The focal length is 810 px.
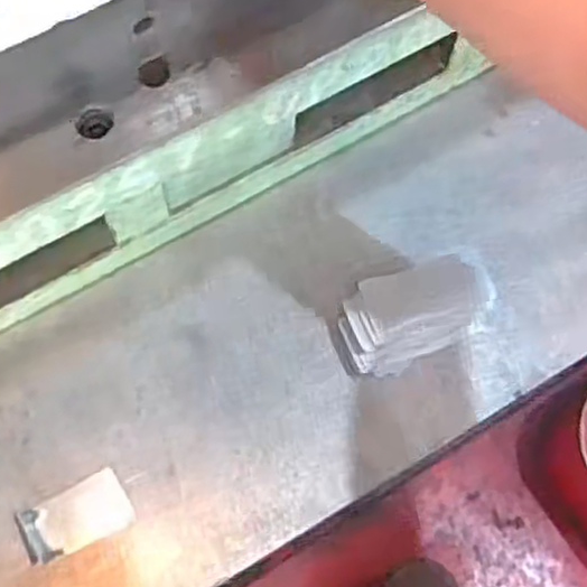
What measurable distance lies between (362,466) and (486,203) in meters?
0.21

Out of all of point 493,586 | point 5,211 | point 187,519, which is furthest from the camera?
point 493,586

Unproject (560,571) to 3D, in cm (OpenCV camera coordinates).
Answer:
(20.3, 21.2, 61.6)

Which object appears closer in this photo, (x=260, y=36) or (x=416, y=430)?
(x=260, y=36)

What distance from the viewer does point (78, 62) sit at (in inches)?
18.16

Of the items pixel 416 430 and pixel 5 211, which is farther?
pixel 416 430

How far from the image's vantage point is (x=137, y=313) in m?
0.56

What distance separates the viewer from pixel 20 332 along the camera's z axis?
21.82 inches

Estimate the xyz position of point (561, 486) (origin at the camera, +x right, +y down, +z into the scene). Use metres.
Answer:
(0.207, 0.150, 0.629)

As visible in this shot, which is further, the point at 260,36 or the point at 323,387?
the point at 323,387

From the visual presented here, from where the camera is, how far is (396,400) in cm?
55.9

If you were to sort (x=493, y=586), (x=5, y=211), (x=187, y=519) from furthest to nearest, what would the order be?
(x=493, y=586), (x=187, y=519), (x=5, y=211)

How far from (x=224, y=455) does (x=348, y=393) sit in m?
0.09

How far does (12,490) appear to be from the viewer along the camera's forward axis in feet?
1.71

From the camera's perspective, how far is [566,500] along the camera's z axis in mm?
629

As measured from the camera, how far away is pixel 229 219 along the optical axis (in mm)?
600

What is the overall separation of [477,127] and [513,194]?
0.06m

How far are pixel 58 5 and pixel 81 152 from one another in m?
0.09

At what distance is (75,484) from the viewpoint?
523mm

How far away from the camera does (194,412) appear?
1.793 ft

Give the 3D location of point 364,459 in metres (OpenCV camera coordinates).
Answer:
(0.048, 0.112, 0.542)

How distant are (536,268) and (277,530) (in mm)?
260

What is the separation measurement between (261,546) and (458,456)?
0.669 feet
